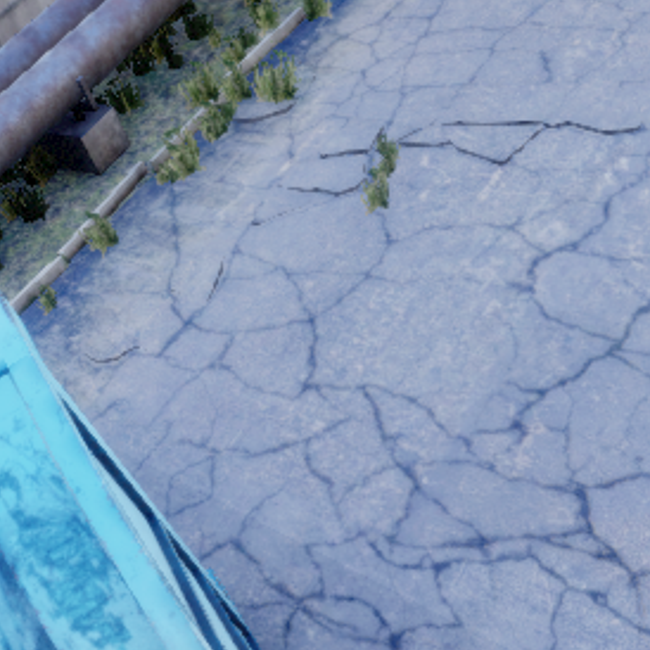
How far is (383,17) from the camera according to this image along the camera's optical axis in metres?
9.30

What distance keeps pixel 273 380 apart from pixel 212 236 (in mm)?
2044

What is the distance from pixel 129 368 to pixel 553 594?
370 cm

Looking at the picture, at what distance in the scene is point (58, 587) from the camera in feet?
6.66

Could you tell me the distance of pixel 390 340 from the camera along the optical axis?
19.3ft

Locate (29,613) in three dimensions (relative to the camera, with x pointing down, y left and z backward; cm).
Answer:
(87, 89, -211)

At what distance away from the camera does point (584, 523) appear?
4.61 metres

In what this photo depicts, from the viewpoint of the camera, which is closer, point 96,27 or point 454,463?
point 454,463

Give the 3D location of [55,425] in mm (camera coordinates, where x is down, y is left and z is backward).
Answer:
(312, 830, -2213)

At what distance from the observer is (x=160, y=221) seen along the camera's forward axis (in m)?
7.68

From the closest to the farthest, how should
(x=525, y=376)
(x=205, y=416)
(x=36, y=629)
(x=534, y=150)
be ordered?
(x=36, y=629), (x=525, y=376), (x=205, y=416), (x=534, y=150)

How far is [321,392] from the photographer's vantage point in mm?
5687

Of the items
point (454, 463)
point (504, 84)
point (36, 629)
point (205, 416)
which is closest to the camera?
point (36, 629)

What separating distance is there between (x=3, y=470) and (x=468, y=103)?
644cm

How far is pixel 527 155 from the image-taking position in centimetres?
699

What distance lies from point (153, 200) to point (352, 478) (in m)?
4.19

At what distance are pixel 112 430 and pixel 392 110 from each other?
4.29m

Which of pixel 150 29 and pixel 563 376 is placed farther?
pixel 150 29

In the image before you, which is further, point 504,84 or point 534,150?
point 504,84

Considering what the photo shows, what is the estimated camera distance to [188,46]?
10203 millimetres

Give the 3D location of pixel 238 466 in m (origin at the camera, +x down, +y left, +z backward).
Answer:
(1.03, 0.64, -5.38)

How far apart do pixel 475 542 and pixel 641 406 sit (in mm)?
1361

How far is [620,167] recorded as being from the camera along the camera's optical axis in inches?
261
